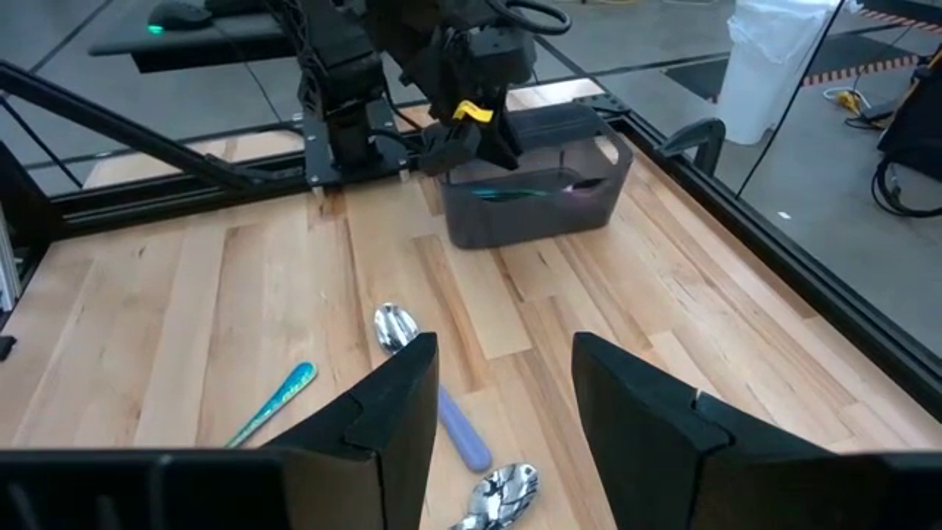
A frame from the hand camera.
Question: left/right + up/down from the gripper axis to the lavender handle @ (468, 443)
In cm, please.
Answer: Needs 1.0 cm to the left and 18.2 cm down to point at the lavender handle @ (468, 443).

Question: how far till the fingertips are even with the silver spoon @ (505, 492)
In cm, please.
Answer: Something like 13.8 cm.

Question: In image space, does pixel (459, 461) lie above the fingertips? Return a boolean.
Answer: False.

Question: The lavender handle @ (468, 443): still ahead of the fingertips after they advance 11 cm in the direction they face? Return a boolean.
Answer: true

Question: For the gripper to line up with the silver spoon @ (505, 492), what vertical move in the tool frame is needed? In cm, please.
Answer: Around 18.5 cm down, I think.

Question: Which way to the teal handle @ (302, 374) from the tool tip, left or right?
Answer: Left, that's it.

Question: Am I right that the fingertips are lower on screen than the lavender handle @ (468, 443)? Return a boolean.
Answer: False.

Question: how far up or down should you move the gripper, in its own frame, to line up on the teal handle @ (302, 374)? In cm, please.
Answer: Go 16.5 cm down.

